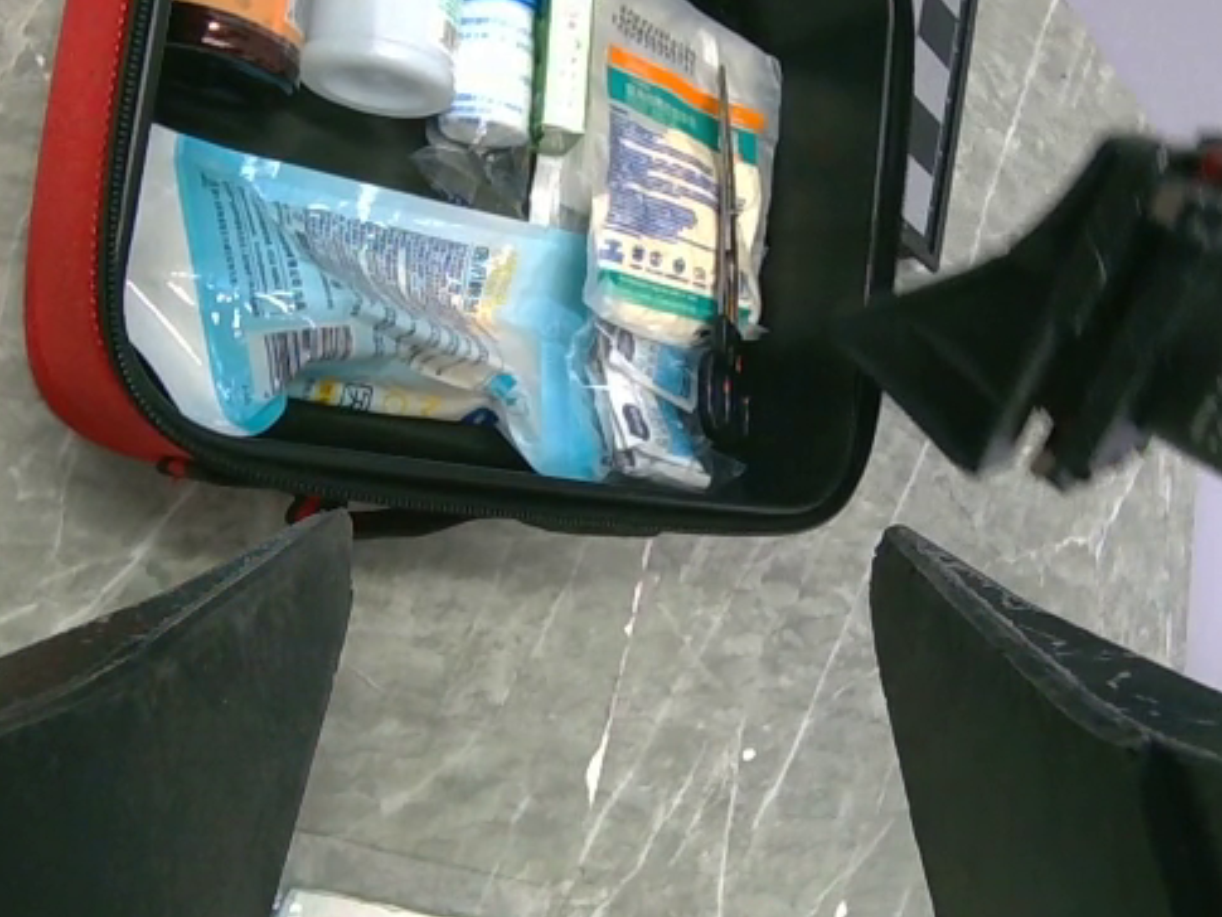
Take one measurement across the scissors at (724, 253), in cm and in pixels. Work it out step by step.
True size: about 14.4 cm
Endpoints: (724, 69), (724, 449)
Apparent size = 449 - 69 = 380 px
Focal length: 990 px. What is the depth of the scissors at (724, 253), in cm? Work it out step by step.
Distance from the camera = focal length * true size / apparent size = 990 * 14.4 / 380 = 37.5 cm
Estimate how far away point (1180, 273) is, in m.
0.243
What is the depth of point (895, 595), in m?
0.134
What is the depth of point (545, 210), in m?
0.347
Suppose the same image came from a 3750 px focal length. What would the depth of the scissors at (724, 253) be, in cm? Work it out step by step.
Distance from the camera = focal length * true size / apparent size = 3750 * 14.4 / 380 = 142.1 cm
